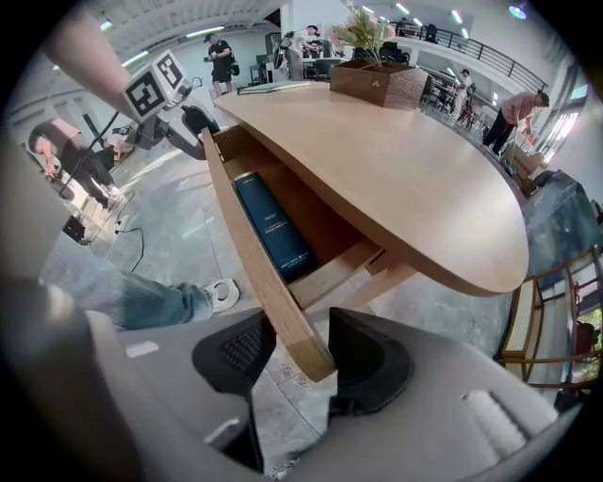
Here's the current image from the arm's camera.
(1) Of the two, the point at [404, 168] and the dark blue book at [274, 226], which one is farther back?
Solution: The dark blue book at [274, 226].
